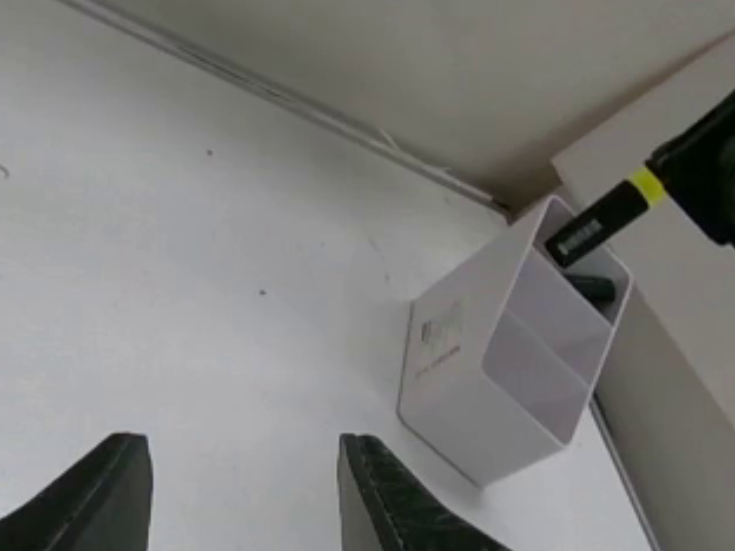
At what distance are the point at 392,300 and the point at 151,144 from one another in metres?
0.222

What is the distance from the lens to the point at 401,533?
0.097m

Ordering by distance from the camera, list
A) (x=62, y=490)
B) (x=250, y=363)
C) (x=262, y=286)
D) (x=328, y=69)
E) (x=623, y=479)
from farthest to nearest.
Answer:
(x=623, y=479) → (x=328, y=69) → (x=262, y=286) → (x=250, y=363) → (x=62, y=490)

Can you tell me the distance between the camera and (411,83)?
2.780 ft

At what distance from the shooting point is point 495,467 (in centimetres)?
63.0

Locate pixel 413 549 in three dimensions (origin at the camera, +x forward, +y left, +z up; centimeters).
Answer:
(9.2, -0.5, -2.8)

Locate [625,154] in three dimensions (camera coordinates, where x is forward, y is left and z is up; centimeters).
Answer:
(95.1, -25.3, 11.8)

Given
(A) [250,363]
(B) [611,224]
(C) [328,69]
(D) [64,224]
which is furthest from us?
(C) [328,69]

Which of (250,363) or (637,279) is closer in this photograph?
(250,363)

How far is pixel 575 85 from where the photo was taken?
923 millimetres

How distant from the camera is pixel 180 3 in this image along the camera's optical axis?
695 millimetres

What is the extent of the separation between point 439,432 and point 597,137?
46.6 centimetres

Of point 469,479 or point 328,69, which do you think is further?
point 328,69

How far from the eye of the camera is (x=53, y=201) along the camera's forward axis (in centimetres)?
48.9

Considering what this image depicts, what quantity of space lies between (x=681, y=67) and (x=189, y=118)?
20.99 inches

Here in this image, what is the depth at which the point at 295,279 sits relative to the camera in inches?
24.49

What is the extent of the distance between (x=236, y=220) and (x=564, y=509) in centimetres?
34.5

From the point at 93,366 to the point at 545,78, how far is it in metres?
0.591

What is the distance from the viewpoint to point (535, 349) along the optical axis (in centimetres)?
62.8

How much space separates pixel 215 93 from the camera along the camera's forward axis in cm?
68.7

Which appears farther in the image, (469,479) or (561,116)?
(561,116)

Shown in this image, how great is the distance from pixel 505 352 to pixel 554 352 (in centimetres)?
6.5

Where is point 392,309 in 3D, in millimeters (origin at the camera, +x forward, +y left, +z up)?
(697, -17, -26)
